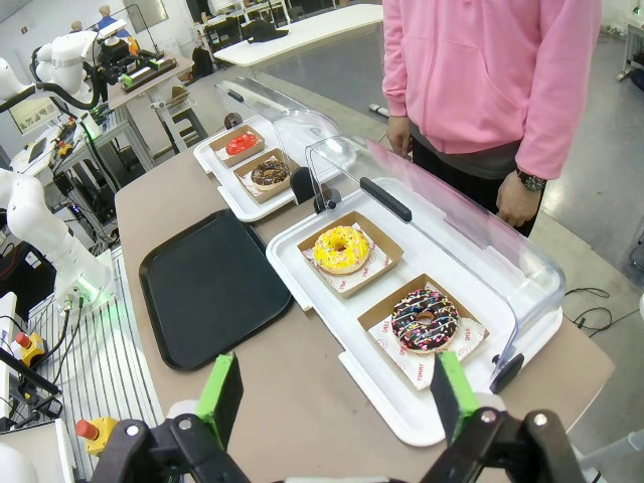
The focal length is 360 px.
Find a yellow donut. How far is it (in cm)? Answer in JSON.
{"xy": [340, 252], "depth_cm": 61.7}
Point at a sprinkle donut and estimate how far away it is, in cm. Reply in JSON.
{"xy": [424, 317], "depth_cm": 47.8}
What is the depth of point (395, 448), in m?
0.407
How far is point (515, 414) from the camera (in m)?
0.389
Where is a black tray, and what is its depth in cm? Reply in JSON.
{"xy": [213, 291], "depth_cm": 65.7}
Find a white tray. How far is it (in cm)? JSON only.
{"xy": [408, 410], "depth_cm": 43.1}
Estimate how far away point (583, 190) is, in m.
1.609
